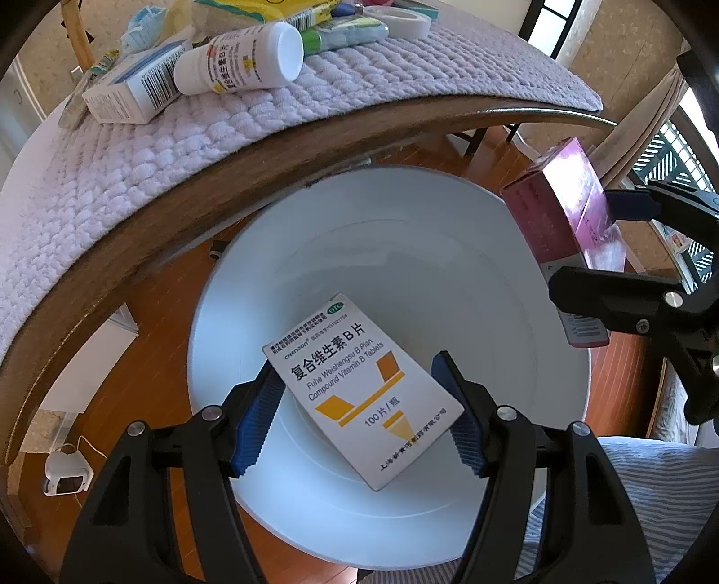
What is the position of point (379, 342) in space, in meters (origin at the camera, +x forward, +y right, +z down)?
(0.092, 0.007, 0.016)

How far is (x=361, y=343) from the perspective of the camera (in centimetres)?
9.2

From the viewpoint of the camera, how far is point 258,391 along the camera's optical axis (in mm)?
86

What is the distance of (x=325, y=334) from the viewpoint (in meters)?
0.09

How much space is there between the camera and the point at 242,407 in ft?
0.25

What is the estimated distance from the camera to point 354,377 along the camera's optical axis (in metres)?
0.09

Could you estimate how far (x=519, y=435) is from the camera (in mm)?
60

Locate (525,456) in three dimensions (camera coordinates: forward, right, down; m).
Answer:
(0.054, 0.043, 0.042)

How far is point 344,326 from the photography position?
0.313 ft

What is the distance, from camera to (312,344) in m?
0.09

